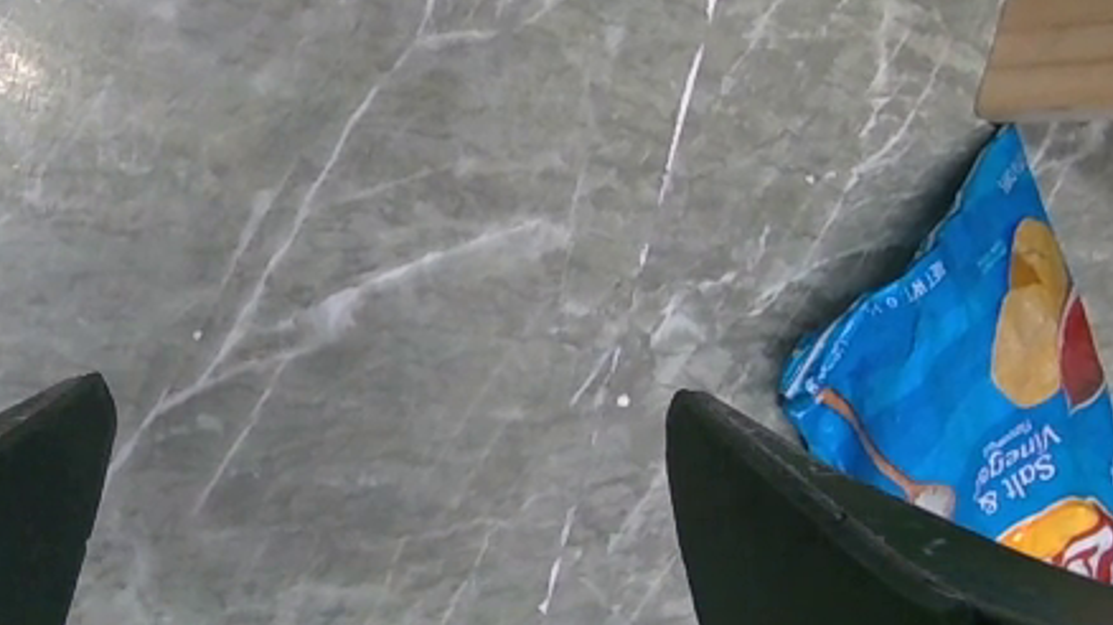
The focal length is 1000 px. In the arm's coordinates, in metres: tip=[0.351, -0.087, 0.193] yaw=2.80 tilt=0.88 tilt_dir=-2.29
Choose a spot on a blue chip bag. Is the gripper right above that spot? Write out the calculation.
Blue chip bag: at (954, 395)
Spot straight below the gripper: (173, 299)
Gap right in the image ≈ 0.295 m
Gap up in the image ≈ -0.041 m
Image right, in the arm's axes = (cos(yaw), sin(yaw)) = (cos(2.80), sin(2.80)) = (-0.942, 0.335)
Image up, in the arm's axes = (-sin(yaw), cos(yaw)) = (-0.335, -0.942)
Move = gap right × image right + gap up × image up = 0.295 × (-0.942, 0.335) + (-0.041) × (-0.335, -0.942) = (-0.264, 0.137) m
Goal = tip + move = (0.351, -0.087) + (-0.264, 0.137) = (0.087, 0.050) m
Length of the move = √((-0.264)² + 0.137²) = 0.297 m
Lined up (within 0.02 m)? 0.297 ≥ 0.02, so no
